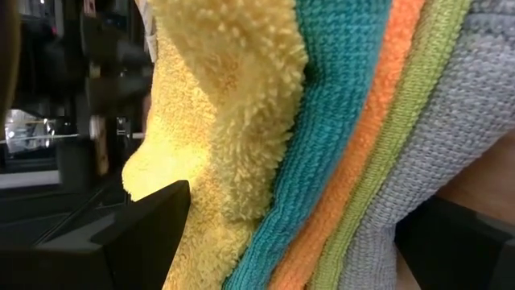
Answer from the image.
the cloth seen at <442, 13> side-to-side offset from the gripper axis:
Right by 1.2 inches.
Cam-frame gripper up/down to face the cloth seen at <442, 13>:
Up.
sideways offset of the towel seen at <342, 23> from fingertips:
Right by 0.3 inches.
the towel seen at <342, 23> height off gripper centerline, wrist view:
Up by 2.4 inches.
